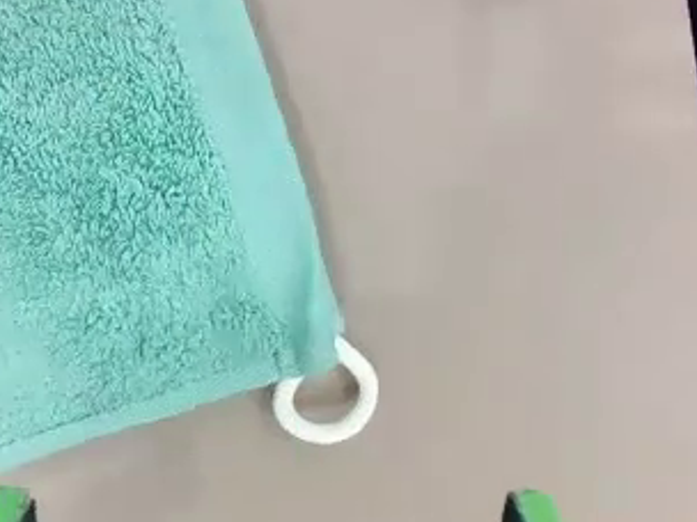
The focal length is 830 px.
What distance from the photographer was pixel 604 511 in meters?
0.273

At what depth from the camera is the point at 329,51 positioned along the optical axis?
19.4 centimetres

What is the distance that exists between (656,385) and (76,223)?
0.615ft

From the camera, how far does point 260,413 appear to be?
223 millimetres

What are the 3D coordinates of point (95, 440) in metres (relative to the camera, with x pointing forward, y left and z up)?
(0.212, 0.068, -0.049)

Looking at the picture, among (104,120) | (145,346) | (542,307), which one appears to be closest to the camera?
(104,120)

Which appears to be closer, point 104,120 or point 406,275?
point 104,120

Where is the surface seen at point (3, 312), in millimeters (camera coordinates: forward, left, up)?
(194, 85, -13)

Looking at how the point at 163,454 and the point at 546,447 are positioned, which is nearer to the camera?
the point at 163,454

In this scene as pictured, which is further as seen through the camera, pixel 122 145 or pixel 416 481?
pixel 416 481

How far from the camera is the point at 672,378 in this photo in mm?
262

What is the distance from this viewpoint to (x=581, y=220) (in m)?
0.230

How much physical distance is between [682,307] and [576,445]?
5.6 centimetres

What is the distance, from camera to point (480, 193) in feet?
0.716

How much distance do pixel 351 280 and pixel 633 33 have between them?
10.4 cm

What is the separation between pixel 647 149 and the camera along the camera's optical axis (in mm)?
229

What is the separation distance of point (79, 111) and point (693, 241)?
7.21 inches

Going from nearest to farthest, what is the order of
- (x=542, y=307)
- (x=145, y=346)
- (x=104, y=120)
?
(x=104, y=120)
(x=145, y=346)
(x=542, y=307)

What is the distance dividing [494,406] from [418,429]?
0.024 m

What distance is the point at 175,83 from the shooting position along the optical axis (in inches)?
7.34

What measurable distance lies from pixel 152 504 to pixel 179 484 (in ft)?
0.035

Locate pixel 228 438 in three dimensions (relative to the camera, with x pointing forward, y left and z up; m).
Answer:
(0.222, 0.033, -0.049)

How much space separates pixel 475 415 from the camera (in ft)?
0.794
